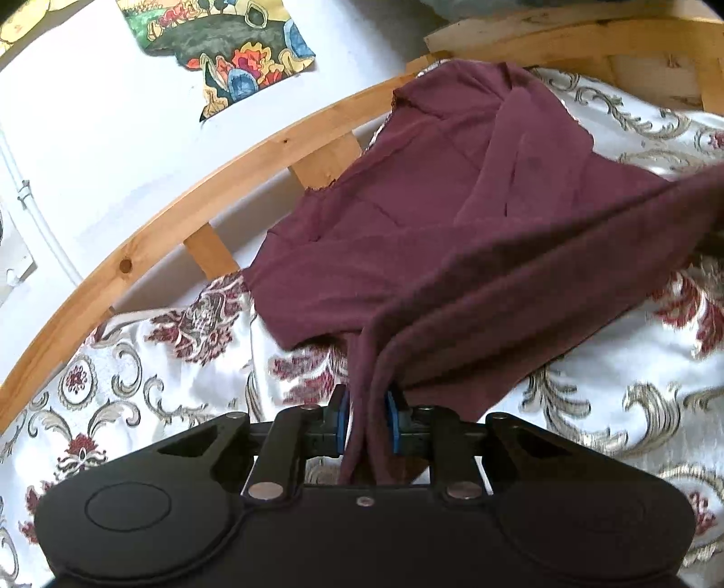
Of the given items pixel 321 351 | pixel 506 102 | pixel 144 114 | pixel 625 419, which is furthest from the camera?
pixel 144 114

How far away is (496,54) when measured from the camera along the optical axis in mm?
424

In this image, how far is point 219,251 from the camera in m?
0.435

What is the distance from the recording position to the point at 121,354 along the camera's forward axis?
0.337 meters

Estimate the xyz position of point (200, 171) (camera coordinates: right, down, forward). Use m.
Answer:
(-0.255, -0.215, 0.443)

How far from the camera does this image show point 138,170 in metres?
0.393

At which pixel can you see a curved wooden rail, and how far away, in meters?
(190,217), 0.400 meters

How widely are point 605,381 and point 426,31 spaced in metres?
0.774

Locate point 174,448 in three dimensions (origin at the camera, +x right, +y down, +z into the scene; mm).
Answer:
(-51, 36, 74)

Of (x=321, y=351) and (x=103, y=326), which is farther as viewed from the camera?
(x=103, y=326)

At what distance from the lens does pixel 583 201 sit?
247mm

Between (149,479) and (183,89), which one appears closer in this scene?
(149,479)

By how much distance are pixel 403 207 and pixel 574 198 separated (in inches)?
6.70

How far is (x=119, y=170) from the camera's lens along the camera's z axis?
0.376m

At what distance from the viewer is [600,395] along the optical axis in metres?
0.163

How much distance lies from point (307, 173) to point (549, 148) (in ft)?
1.097

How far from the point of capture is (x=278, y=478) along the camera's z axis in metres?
0.063

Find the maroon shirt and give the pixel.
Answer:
[452, 253]

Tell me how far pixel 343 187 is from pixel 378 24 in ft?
1.484
